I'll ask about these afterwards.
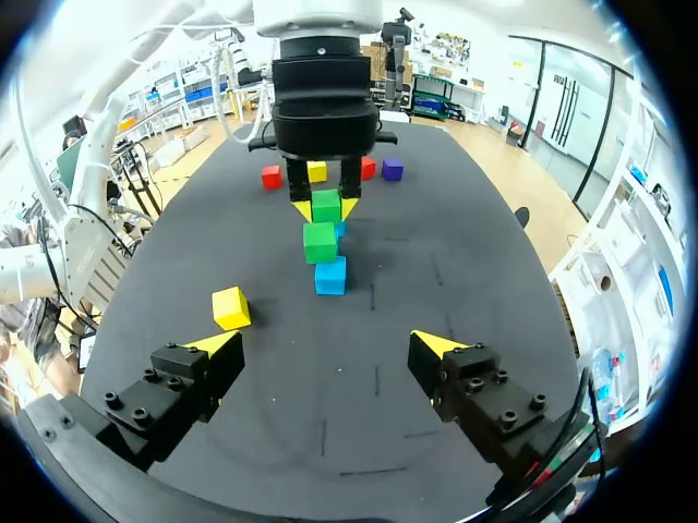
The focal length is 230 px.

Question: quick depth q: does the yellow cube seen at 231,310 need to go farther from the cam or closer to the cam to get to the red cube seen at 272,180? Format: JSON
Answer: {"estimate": "farther"}

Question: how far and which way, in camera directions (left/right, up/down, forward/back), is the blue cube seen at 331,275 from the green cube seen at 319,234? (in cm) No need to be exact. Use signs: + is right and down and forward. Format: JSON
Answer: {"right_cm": 1, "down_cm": 4, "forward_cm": 1}

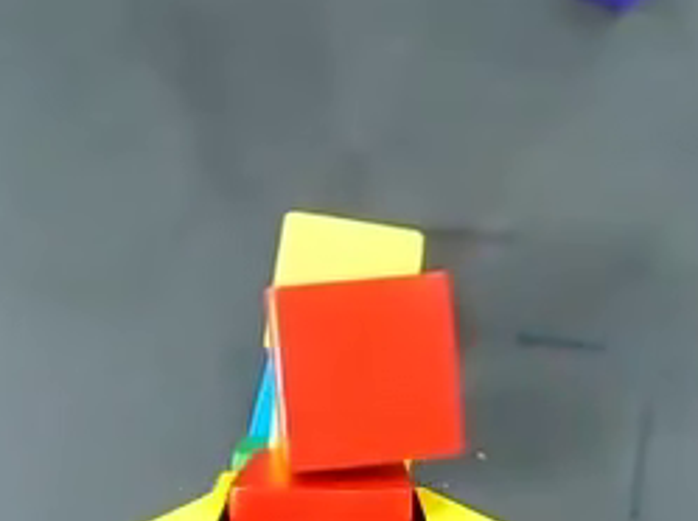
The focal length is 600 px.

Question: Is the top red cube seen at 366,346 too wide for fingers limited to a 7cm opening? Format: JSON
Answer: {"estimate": false}

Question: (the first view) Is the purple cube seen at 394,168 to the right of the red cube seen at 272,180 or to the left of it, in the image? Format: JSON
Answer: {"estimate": "right"}

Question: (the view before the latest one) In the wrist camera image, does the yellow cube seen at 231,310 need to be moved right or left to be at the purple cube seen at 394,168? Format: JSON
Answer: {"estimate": "right"}

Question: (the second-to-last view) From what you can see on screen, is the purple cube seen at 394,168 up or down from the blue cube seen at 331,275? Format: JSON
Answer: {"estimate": "up"}

